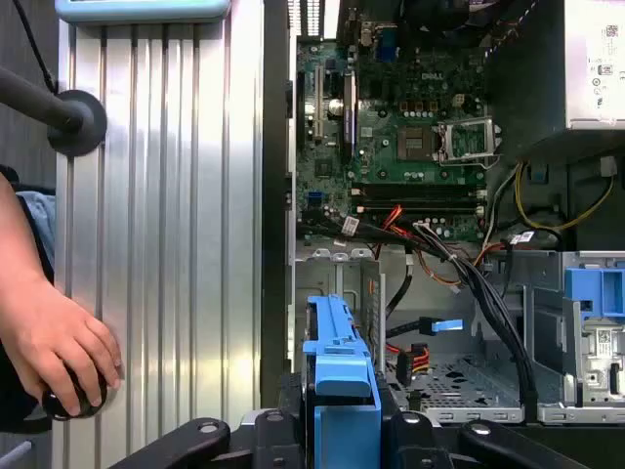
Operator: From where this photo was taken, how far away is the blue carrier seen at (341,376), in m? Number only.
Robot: 0.122
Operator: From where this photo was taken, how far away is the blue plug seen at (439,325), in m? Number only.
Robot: 0.301
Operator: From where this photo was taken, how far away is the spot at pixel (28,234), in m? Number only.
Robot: 0.501
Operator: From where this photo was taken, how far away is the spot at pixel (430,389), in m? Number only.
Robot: 0.386
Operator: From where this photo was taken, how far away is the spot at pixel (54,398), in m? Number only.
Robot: 0.432
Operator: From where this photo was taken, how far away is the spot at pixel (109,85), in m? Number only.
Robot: 0.490
